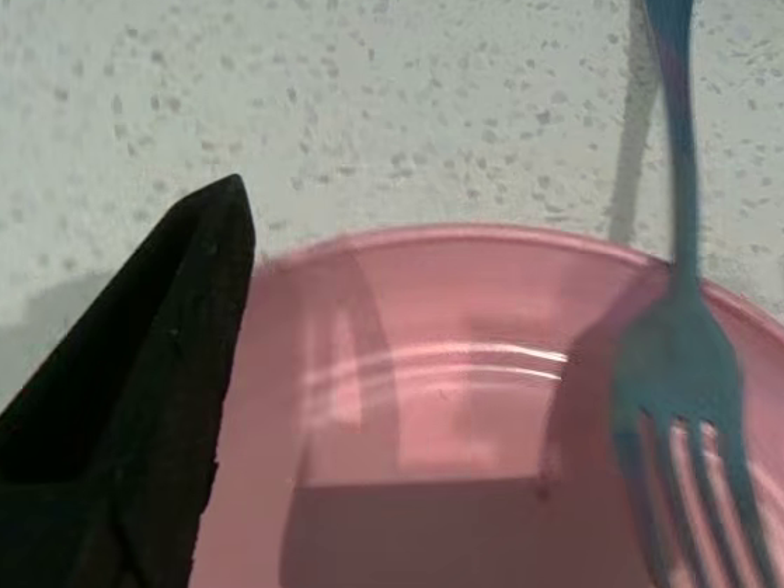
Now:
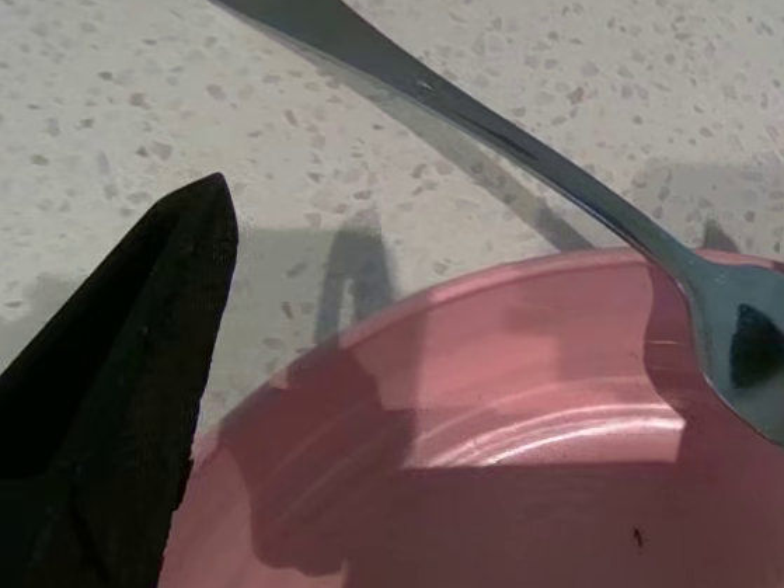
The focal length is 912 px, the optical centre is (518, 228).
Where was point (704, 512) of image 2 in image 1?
[605, 480]
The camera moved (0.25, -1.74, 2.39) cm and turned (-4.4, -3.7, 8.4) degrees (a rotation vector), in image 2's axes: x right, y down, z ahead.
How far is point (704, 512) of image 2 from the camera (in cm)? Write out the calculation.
Same point in image 1: (605, 480)
Lens distortion: small
With the camera's turn undone = (605, 480) rotated by (4.4, 3.7, -8.4) degrees = (693, 389)
Parallax in y = 389 − 512 = -123 px
Pixels from centre = 389 − 228 = 161 px
Depth = (focal length × move down − pixels from centre × move ahead) ÷ parallax = (912 × (-1.74) − 161 × 2.39) ÷ (-123) = (-1586.88 − 384.79) ÷ (-123) = -1971.67 ÷ (-123) = 16.0 cm
